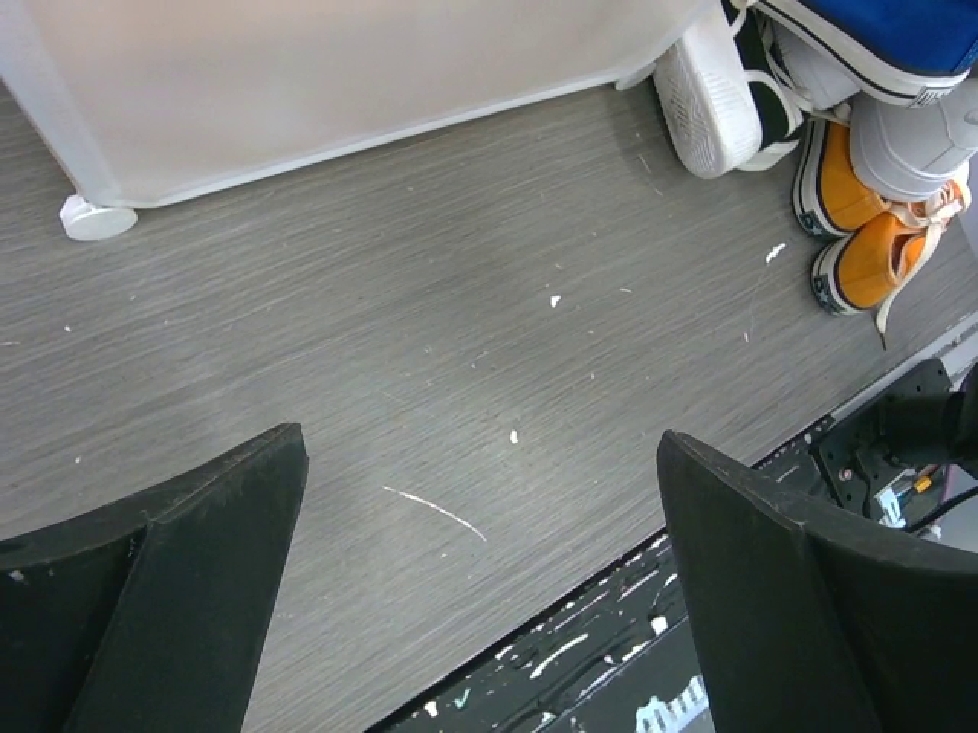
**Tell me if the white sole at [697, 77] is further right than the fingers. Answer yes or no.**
yes

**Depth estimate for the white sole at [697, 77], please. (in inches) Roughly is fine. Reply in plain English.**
About 17 in.

